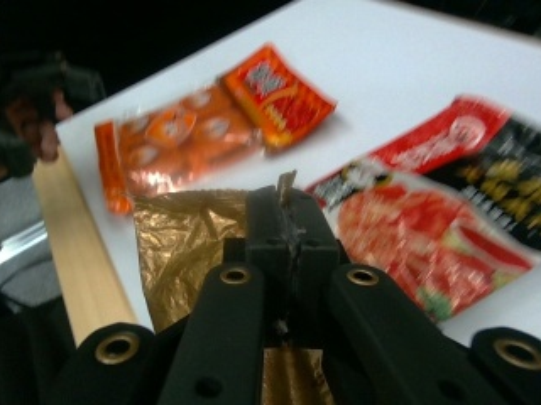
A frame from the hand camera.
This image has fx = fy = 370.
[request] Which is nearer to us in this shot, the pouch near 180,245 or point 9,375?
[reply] the pouch near 180,245
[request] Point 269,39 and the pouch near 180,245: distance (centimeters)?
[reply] 49.0 cm
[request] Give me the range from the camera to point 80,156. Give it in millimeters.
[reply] 450 mm
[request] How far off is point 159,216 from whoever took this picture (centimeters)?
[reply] 14.9 cm
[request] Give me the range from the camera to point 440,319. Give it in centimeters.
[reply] 22.2 cm
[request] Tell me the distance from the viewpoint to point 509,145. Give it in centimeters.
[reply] 31.2 cm
